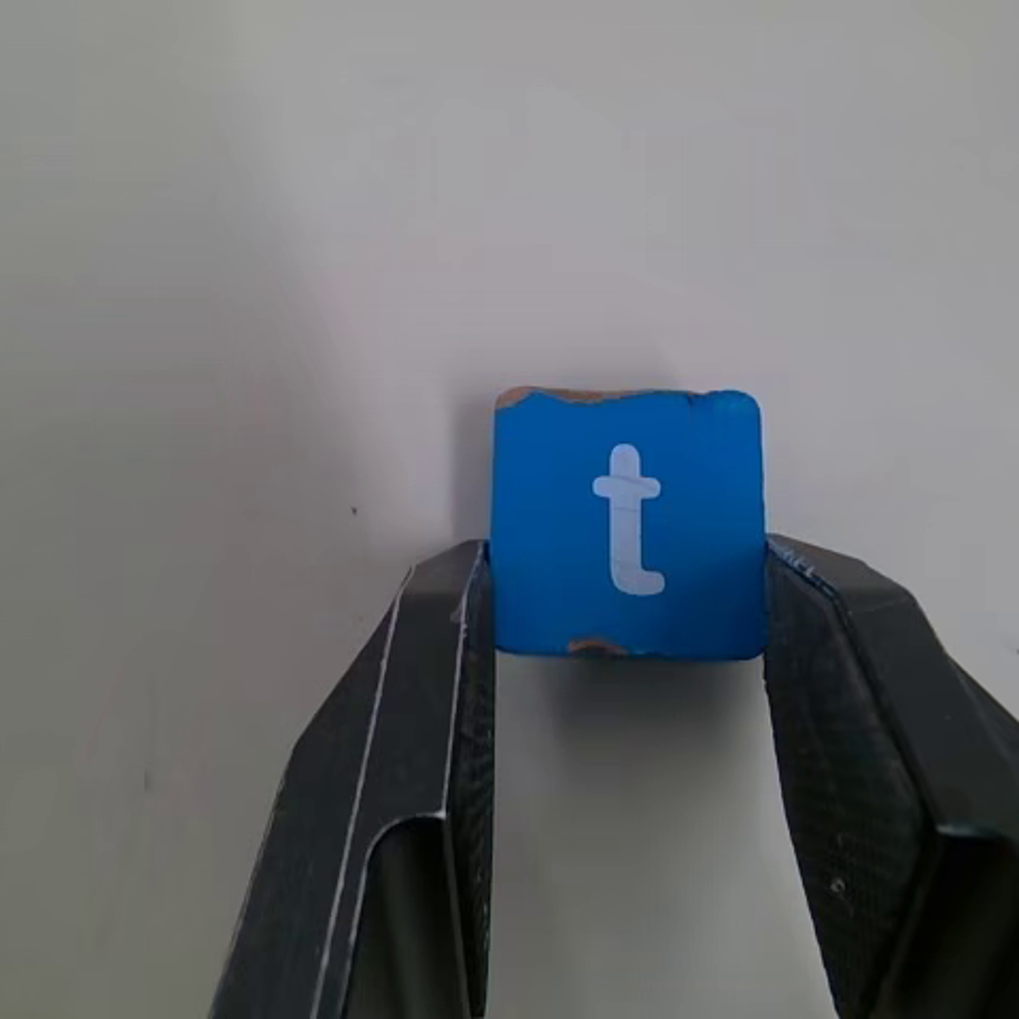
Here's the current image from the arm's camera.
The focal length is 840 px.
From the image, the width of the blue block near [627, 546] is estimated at 3 cm.
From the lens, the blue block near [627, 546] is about 9 cm away.
